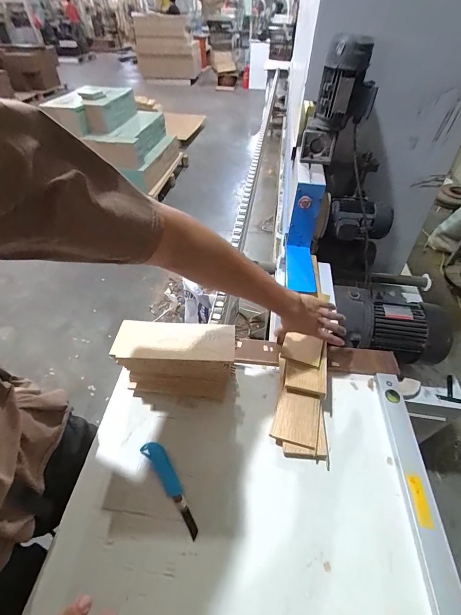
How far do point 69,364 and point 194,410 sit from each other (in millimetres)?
1305

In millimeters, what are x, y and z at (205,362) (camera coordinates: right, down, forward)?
(-50, 108, 567)

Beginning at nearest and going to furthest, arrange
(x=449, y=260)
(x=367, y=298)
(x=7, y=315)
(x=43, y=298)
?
(x=367, y=298) → (x=7, y=315) → (x=43, y=298) → (x=449, y=260)

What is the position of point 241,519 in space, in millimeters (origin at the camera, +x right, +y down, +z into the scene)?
(20, 403, 546)

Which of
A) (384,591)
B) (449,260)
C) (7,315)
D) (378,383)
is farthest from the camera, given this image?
(449,260)

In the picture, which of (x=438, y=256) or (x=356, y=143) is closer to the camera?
(x=356, y=143)

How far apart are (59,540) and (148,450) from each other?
19.6 cm

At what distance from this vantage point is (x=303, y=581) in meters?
0.482

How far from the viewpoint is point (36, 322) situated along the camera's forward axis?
178.2cm

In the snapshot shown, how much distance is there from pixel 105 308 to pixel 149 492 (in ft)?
5.383

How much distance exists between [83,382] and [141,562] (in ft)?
4.258

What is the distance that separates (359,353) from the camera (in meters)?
0.771

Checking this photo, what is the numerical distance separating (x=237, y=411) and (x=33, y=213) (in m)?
0.577

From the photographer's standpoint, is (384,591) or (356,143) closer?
(384,591)

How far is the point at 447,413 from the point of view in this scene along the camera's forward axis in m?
0.975

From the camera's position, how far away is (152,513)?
21.49 inches

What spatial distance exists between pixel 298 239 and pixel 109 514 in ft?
2.882

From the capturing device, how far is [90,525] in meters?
0.531

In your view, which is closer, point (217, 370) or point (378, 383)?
point (217, 370)

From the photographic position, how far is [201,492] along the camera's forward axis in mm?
573

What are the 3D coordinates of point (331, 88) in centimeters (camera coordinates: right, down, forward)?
(27.1, -58.6, 77.0)

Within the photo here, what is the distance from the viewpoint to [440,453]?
129.1 cm

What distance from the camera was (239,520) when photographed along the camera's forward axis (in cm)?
54.5
